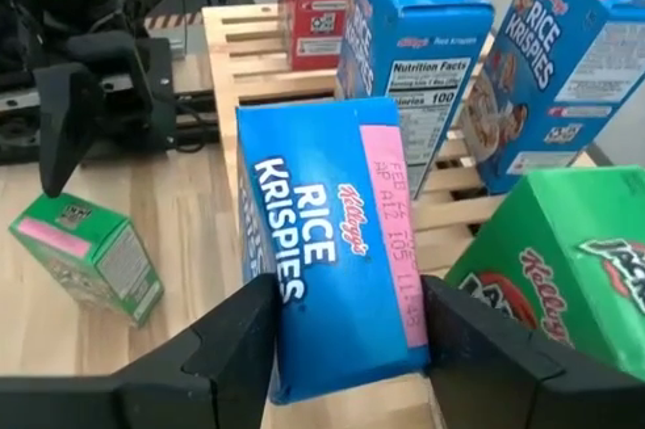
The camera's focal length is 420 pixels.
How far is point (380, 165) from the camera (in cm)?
10.6
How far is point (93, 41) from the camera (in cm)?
26.6
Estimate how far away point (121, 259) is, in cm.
30.8
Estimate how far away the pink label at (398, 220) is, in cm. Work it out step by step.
Real size ~ 5.4 cm
Edge pixels: (379, 127), (424, 344)
Size in the image = sqrt((424 - 379)**2 + (344 - 127)**2) = 222 px
Distance from the camera = focal length * real size / size in the image = 420 * 5.4 / 222 = 10.2 cm
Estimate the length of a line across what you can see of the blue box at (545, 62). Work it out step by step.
Real size ~ 7.9 cm
Edge pixels: (501, 25), (610, 117)
Size in the image = sqrt((610 - 501)**2 + (117 - 25)**2) = 143 px
